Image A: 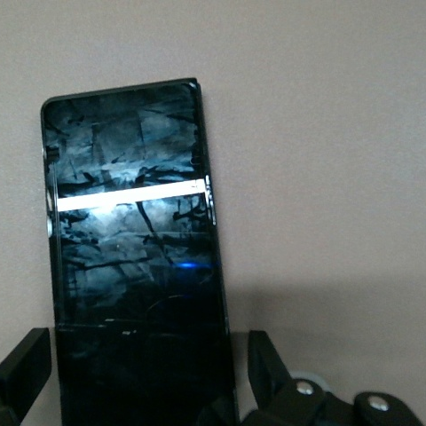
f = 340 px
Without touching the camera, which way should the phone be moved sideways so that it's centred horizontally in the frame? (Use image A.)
right

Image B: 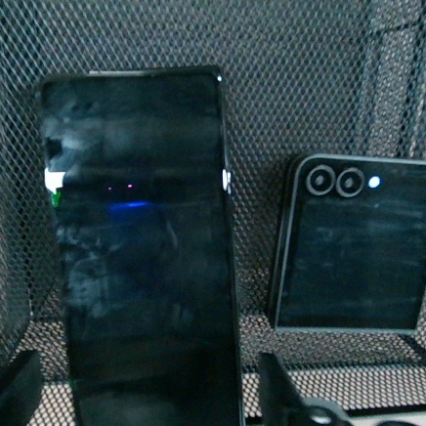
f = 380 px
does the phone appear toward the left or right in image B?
right

